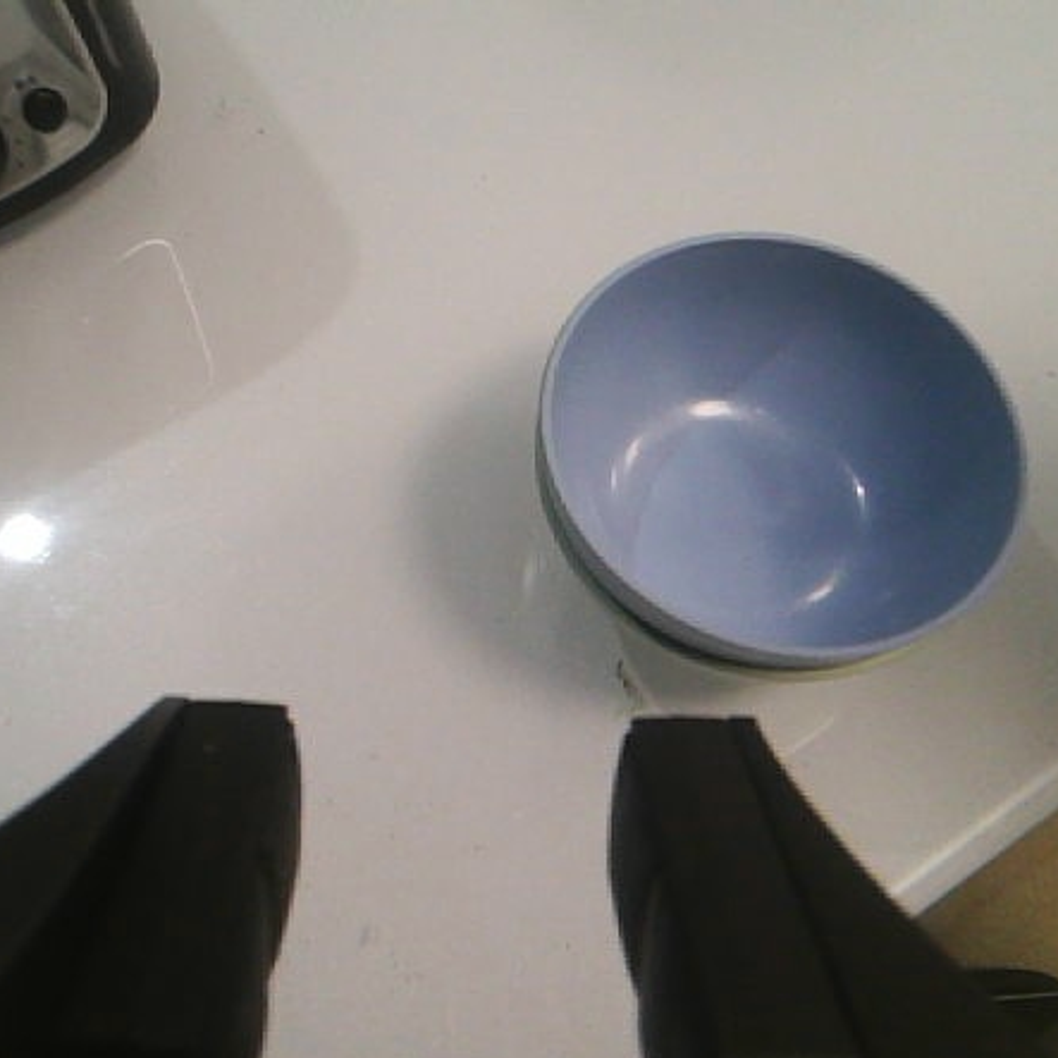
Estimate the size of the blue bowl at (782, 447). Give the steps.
Physical size ≈ 13.4 cm
Opposite edges: (538, 452), (1023, 452)
Apparent size = 1023 − 538 = 485 px
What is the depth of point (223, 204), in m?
0.44
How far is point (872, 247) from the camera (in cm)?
43.1
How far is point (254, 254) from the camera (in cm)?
43.3
